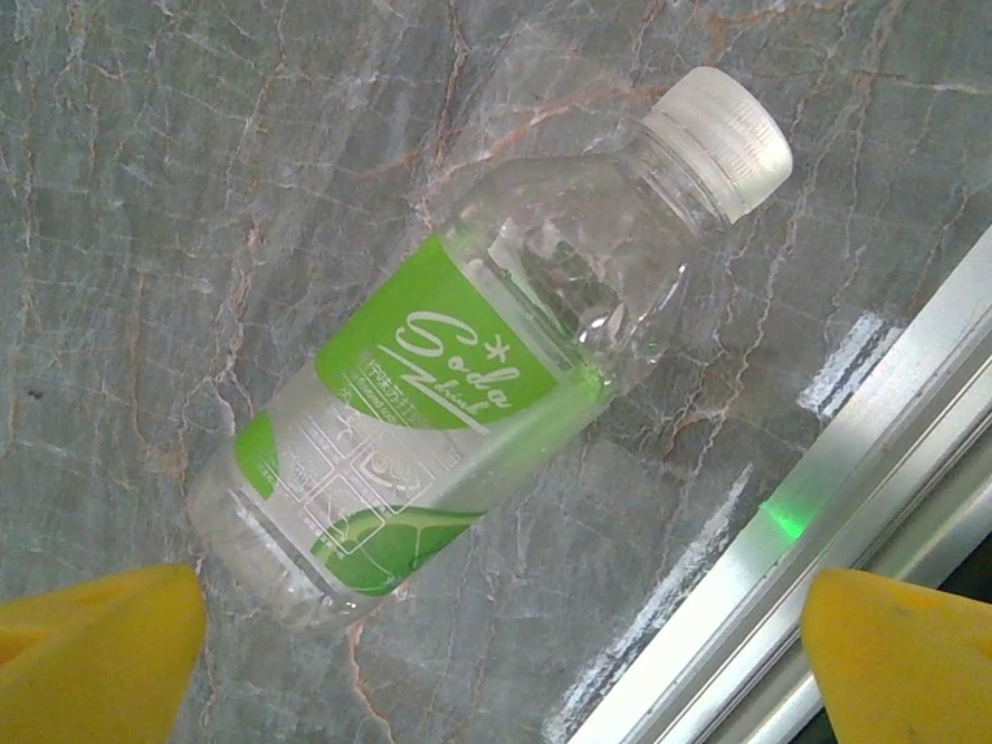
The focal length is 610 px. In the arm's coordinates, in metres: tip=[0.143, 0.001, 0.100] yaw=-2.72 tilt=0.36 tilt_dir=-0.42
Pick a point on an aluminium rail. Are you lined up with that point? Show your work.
Aluminium rail: pixel (868, 467)
Going straight down, the gripper lands at: (577, 427)
Error right in the image ≈ 0.080 m
Error up in the image ≈ -0.006 m
Image right, in the arm's axes = (cos(yaw), sin(yaw)) = (cos(-2.72), sin(-2.72)) = (-0.912, -0.409)
Image up, in the arm's axes = (-sin(yaw), cos(yaw)) = (0.409, -0.912)
Move = error right × image right + error up × image up = 0.080 × (-0.912, -0.409) + (-0.006) × (0.409, -0.912) = (-0.075, -0.027) m
New position = tip + move = (0.143, 0.001) + (-0.075, -0.027) = (0.068, -0.026) m
Distance to move = √((-0.075)² + (-0.027)²) = 0.080 m
Lined up (within 0.02 m)? 0.080 ≥ 0.02, so no
